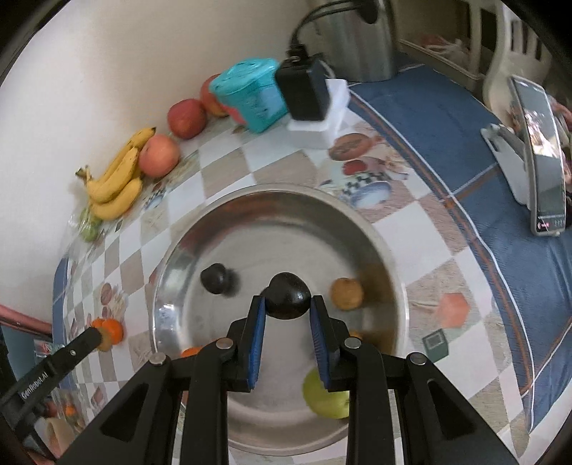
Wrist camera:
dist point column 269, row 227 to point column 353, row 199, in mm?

Approximately 85 millimetres

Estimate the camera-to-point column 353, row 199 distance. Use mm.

Approximately 198 millimetres

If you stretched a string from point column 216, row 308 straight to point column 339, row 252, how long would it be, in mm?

Approximately 132 millimetres

